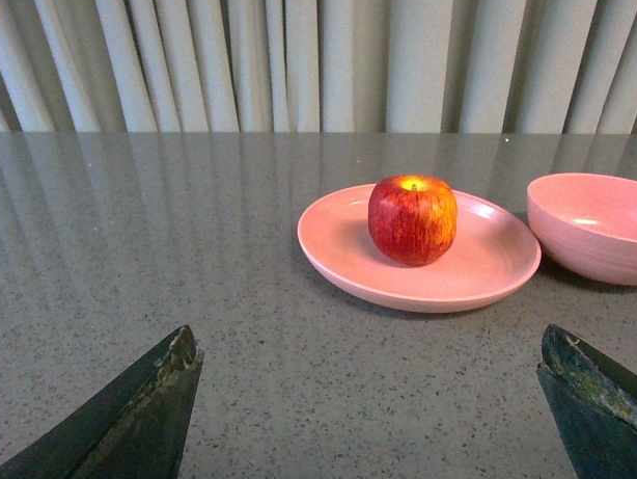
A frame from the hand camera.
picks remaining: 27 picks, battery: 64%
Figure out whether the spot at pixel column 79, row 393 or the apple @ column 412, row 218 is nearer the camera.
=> the spot at pixel column 79, row 393
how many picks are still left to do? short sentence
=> There are 27 picks remaining.
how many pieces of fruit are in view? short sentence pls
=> There is one piece of fruit in view.
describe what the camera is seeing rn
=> A red apple sits on a pink plate next to a pink bowl on a grey speckled surface, with pale vertical slats or curtains behind and dark gripper fingers at the bottom corners.
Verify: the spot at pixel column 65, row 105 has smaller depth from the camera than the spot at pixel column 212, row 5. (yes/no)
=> no
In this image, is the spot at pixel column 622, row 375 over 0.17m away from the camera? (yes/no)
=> no
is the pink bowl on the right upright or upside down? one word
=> Upright
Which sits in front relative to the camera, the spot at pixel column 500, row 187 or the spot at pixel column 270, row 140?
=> the spot at pixel column 500, row 187
